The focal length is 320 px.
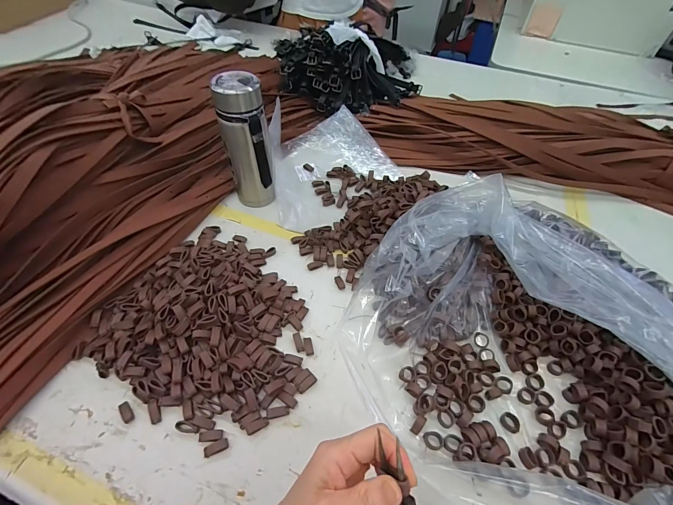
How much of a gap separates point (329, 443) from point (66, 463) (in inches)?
10.92

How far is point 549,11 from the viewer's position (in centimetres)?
110.1

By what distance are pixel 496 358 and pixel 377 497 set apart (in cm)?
25.4

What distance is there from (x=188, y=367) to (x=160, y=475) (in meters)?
0.101

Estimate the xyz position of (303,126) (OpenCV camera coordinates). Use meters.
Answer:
(-0.073, -0.279, 0.718)

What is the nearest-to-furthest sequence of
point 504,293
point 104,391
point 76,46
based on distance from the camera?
1. point 104,391
2. point 504,293
3. point 76,46

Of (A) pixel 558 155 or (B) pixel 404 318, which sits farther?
(A) pixel 558 155

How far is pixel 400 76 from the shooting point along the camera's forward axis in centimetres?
91.6

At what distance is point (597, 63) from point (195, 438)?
143.7cm

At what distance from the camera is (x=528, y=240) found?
1.219 feet

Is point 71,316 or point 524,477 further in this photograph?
point 71,316

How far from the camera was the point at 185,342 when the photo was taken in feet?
1.242

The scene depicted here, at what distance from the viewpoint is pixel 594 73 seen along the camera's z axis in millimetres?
1006

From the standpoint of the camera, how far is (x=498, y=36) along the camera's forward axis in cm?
115.0

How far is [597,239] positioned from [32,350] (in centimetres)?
76.3

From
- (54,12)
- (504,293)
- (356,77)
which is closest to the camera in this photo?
(504,293)

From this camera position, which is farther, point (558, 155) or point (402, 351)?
point (558, 155)

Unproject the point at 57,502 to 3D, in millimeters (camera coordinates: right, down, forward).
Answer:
(-255, 229, 297)

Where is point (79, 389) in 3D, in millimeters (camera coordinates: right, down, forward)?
(-289, 154, 364)

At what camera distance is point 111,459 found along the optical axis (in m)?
0.319

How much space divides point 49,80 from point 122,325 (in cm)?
46.7

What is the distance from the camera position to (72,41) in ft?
3.189

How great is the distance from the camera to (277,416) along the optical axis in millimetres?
353
